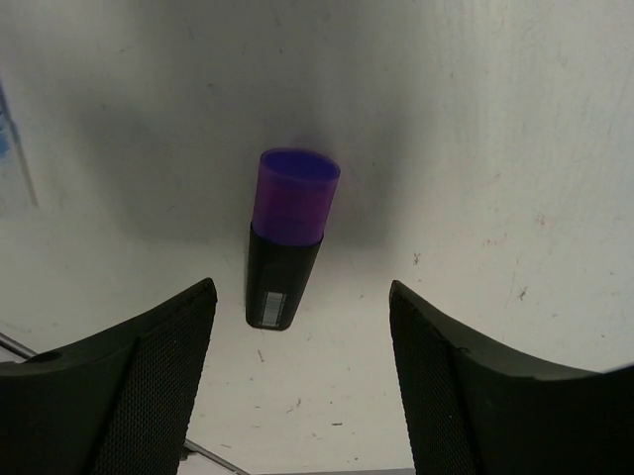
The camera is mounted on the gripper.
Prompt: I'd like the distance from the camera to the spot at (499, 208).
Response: Approximately 0.150 meters

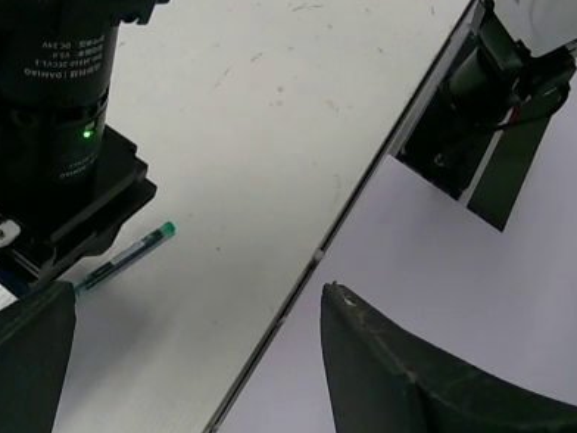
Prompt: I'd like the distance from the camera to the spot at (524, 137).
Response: Approximately 0.611 meters

